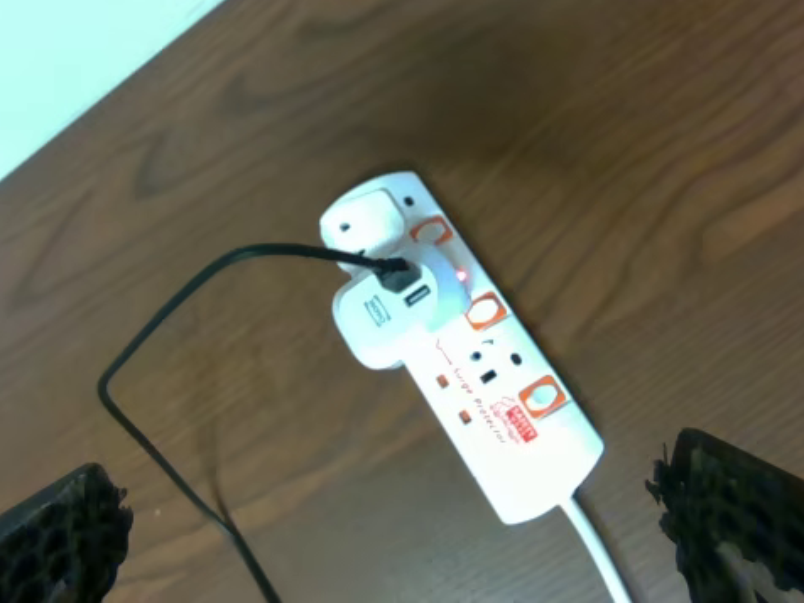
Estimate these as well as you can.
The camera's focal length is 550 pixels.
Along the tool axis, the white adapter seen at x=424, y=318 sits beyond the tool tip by 17.9 cm.
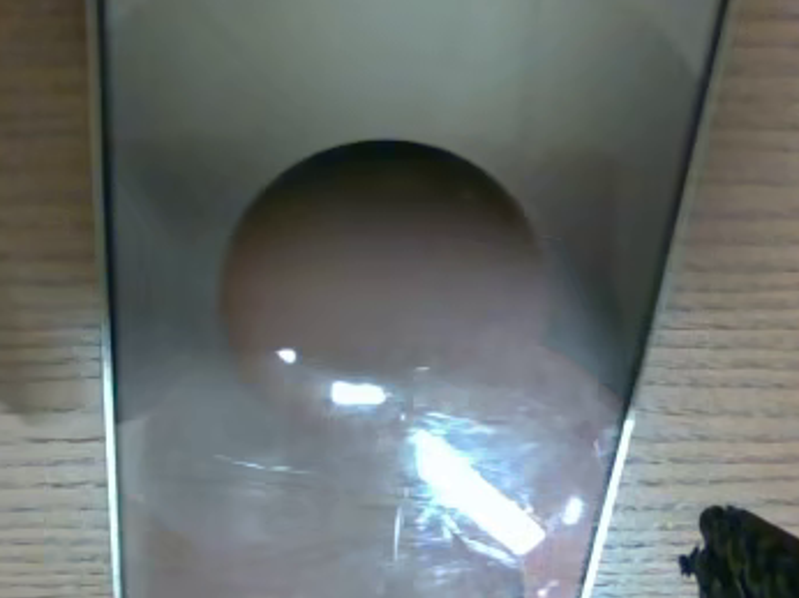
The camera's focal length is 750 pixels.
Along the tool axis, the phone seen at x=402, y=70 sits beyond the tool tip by 2.6 cm.
